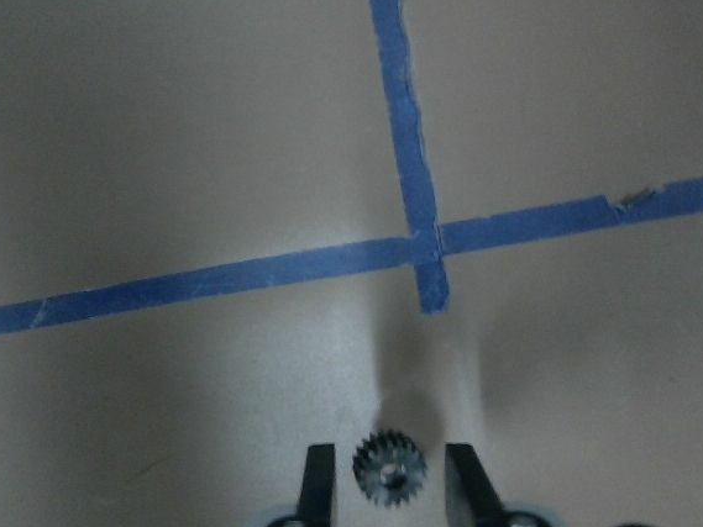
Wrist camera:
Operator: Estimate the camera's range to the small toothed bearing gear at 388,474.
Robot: ~18.9 cm
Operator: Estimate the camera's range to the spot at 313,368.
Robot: ~19.4 cm
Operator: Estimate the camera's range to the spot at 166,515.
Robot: ~20.9 cm
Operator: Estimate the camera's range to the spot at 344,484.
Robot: ~19.7 cm
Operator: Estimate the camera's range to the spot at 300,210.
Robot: ~18.8 cm
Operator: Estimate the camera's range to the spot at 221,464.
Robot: ~20.3 cm
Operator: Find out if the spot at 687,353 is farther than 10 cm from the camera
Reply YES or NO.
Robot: YES
